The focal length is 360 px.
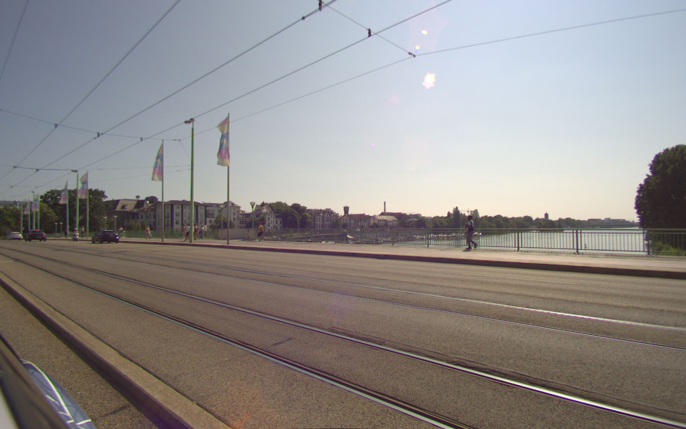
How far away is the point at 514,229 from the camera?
18.0 meters

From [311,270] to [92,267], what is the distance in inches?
307

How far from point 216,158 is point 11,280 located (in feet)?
58.6

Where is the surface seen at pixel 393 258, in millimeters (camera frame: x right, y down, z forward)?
(2622, 2056, 16621)

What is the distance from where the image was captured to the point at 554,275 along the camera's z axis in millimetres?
10780

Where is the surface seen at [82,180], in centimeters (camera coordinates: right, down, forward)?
(-3754, -478, 5247)

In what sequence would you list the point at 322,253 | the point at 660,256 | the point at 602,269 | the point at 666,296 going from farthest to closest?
the point at 322,253, the point at 660,256, the point at 602,269, the point at 666,296

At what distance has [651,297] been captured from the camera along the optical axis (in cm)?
713

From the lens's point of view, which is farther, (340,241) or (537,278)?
(340,241)

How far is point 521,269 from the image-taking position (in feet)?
41.2

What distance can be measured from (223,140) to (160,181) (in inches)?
483

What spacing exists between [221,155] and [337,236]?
1065 cm

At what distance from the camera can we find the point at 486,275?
10890 millimetres

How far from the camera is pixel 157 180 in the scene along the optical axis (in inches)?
1389

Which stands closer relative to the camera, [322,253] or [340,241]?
[322,253]

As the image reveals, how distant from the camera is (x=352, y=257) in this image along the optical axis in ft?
59.8

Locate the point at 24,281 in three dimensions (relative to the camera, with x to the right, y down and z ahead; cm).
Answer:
(-804, 170, 914)

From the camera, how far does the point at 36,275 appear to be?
10.8 metres

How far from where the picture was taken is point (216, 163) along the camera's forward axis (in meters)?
26.5

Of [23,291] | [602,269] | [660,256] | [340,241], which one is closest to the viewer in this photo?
[23,291]

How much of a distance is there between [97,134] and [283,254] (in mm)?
10750

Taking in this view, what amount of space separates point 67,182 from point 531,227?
234 feet

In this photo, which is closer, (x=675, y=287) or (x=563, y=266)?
(x=675, y=287)
